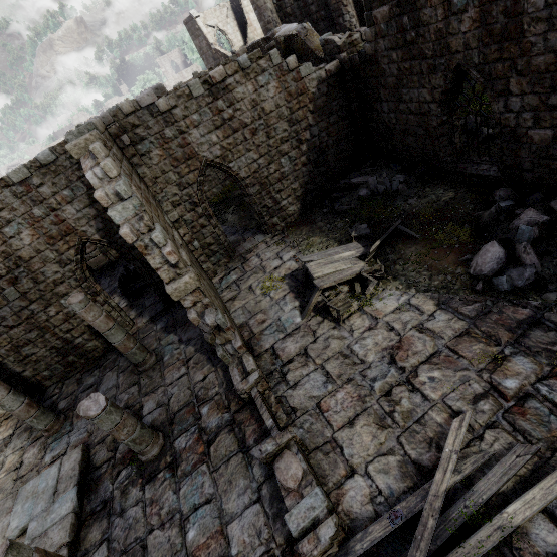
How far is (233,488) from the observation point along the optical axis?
6941 millimetres

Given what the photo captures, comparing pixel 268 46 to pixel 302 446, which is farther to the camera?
pixel 268 46

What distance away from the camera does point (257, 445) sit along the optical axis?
24.3 feet

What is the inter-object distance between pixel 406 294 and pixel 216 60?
29.2 metres

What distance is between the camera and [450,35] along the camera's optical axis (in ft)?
26.0

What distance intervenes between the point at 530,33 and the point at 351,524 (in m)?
10.3

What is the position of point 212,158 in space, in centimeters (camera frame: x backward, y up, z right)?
(-1208, 457, -246)

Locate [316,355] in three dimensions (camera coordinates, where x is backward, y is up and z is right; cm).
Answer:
(-854, -200, 102)

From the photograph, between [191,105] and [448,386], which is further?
[191,105]

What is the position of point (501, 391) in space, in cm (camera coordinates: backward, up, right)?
(-592, -210, 417)

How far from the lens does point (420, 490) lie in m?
5.35

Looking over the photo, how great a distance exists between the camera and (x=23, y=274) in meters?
11.6

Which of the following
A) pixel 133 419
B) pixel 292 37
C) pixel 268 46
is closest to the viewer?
pixel 133 419

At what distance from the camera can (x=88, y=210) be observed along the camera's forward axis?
11.4 metres

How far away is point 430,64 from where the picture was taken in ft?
29.4

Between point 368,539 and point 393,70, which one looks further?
point 393,70

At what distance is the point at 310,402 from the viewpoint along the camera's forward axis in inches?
299

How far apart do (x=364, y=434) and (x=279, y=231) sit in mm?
9692

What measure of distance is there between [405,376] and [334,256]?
4.41 metres

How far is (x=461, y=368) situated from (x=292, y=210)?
9735 mm

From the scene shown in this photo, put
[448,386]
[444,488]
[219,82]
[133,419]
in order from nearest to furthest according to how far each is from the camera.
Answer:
[444,488]
[448,386]
[133,419]
[219,82]

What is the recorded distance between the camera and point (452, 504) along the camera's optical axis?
5.13m

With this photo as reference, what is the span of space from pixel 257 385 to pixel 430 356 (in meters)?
4.07
